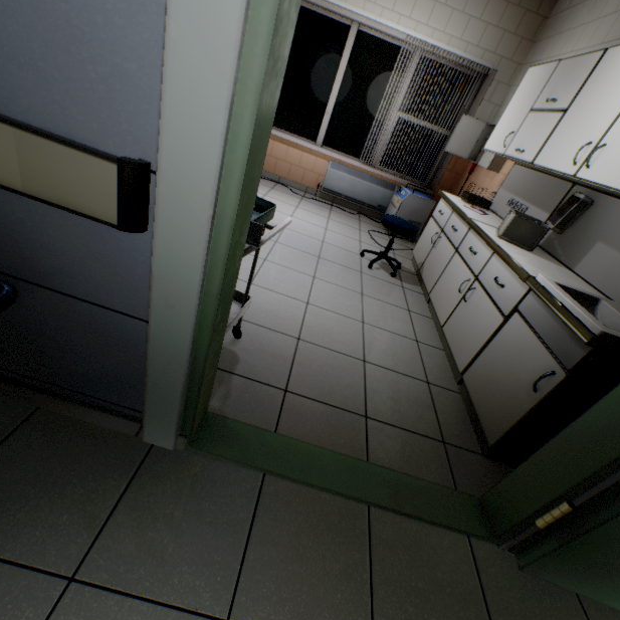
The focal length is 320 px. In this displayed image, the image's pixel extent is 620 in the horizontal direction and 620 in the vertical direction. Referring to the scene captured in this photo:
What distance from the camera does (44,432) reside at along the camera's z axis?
129 cm

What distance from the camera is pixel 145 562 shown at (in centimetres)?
108

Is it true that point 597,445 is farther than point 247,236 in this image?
Yes

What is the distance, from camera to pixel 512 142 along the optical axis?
10.1 feet

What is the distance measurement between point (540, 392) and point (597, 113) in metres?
1.94

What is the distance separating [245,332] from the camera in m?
2.17

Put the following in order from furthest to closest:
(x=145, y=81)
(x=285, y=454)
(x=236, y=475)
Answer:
(x=285, y=454) → (x=236, y=475) → (x=145, y=81)

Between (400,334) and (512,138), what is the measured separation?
2.23 m

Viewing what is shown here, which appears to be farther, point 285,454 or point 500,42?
point 500,42

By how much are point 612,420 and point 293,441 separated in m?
1.28

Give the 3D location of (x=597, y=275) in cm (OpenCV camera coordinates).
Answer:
(197, -23, 221)

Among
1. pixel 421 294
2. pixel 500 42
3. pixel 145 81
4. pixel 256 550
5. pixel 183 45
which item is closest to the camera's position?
pixel 183 45

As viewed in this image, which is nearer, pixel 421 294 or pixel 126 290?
pixel 126 290

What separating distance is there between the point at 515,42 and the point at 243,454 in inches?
234

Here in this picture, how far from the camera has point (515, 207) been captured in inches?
133

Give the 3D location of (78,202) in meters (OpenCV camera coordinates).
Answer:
(-0.59, -0.28, 0.82)

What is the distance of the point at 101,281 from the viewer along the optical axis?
1.01 m

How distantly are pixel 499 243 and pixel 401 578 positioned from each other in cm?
221

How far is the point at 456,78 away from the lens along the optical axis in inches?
185

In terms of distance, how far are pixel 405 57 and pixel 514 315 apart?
451 cm

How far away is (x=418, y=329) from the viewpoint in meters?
2.96

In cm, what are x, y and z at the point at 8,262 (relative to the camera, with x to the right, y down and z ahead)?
(-95, -15, 101)

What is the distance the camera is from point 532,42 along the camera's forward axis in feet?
14.0
